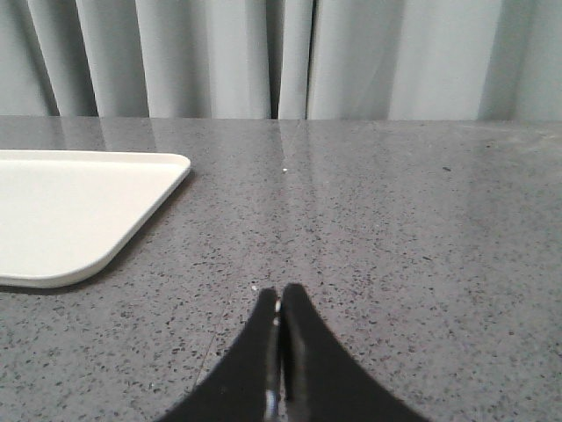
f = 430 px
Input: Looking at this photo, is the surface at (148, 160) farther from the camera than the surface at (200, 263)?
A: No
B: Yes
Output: B: Yes
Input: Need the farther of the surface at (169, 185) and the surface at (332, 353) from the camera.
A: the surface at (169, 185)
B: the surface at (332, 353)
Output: A: the surface at (169, 185)
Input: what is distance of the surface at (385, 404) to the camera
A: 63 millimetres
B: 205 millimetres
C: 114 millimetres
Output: A: 63 millimetres
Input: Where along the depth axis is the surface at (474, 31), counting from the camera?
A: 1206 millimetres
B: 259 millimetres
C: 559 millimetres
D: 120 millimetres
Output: C: 559 millimetres
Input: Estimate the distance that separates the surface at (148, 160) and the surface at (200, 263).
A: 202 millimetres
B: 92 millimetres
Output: A: 202 millimetres
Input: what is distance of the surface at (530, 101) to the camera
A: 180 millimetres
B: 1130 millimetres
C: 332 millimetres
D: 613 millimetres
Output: D: 613 millimetres
